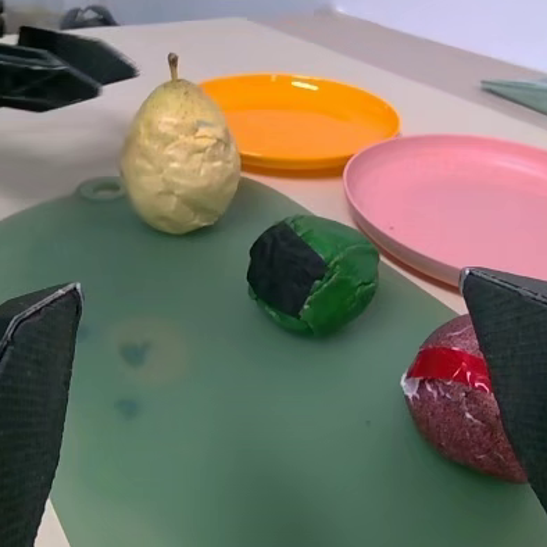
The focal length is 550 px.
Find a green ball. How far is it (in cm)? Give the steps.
Position in the image: (313, 275)
Opposite edges: (249, 267), (376, 283)
Apparent size = sqrt((376 - 249)^2 + (283 - 267)^2) = 128 px
True size ≈ 5.8 cm
Distance = focal length * true size / apparent size = 550 * 5.8 / 128 = 24.9 cm
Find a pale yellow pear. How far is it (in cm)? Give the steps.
Position in the image: (179, 161)
Opposite edges: (147, 222), (214, 103)
Apparent size = sqrt((214 - 147)^2 + (222 - 103)^2) = 137 px
True size ≈ 7.7 cm
Distance = focal length * true size / apparent size = 550 * 7.7 / 137 = 30.9 cm
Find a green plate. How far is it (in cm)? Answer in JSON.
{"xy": [247, 460], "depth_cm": 21.0}
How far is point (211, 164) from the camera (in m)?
0.302
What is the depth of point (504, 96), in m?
0.598
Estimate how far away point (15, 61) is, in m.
0.273
